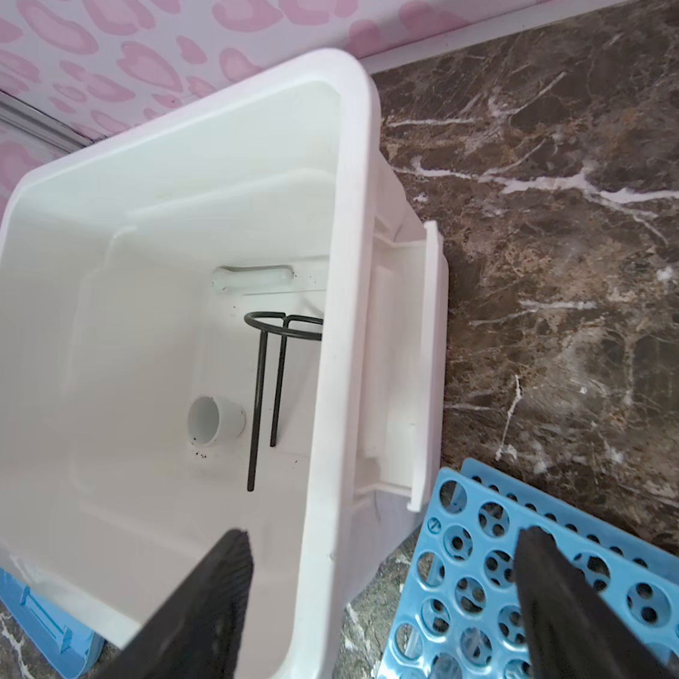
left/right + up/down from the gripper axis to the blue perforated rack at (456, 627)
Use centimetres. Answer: right 4.3 centimetres, then down 14.2 centimetres
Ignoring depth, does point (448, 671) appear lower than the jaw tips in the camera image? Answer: yes
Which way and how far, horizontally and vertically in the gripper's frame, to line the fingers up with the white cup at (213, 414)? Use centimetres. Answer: left 14.2 centimetres, then down 13.9 centimetres
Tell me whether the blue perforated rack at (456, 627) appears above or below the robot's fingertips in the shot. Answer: below
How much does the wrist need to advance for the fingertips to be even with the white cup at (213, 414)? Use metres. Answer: 0.221 metres
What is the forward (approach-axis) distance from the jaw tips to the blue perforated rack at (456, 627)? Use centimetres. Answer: 5.9 centimetres
